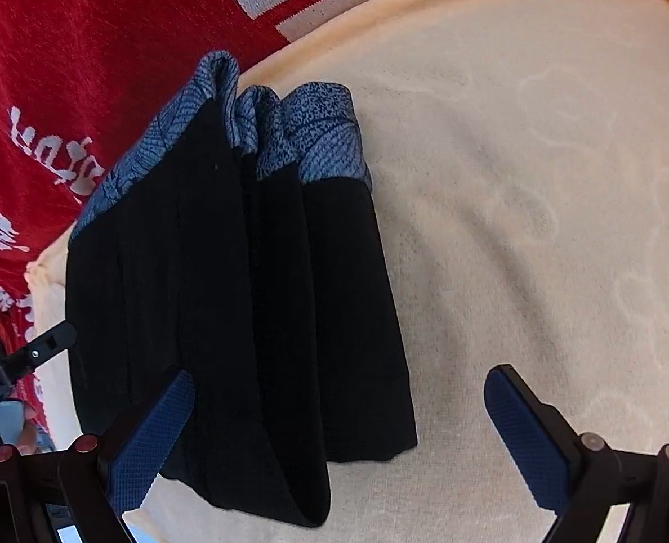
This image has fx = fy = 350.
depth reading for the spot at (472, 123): 145 millimeters
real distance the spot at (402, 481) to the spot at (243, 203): 149 millimeters
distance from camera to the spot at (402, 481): 151 millimeters
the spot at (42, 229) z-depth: 414 millimeters
